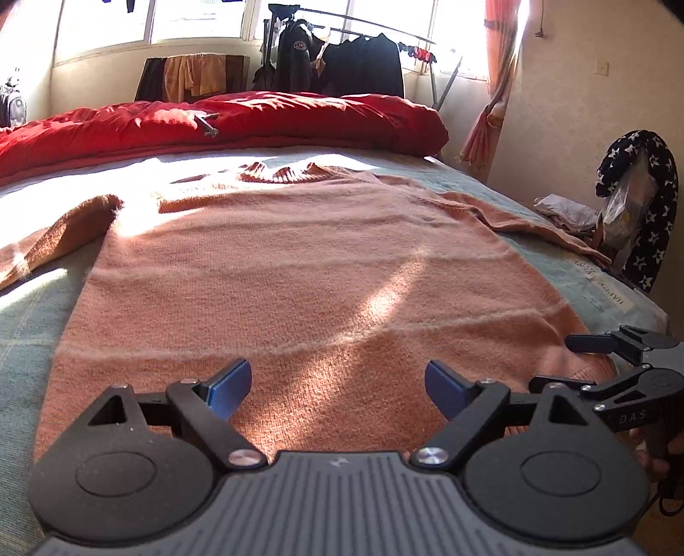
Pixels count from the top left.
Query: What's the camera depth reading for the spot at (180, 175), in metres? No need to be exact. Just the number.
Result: 0.51
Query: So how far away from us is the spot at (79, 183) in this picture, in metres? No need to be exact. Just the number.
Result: 0.45
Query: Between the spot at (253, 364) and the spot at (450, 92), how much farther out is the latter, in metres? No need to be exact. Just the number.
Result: 1.92
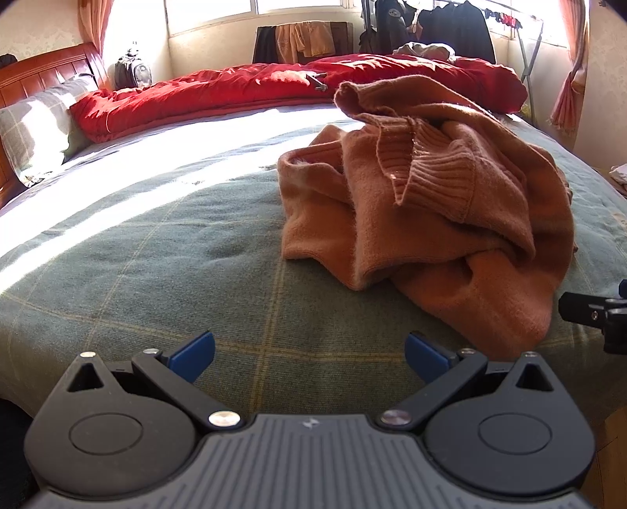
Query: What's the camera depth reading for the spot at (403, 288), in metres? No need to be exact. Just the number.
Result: 0.20
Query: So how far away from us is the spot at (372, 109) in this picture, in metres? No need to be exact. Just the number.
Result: 0.22
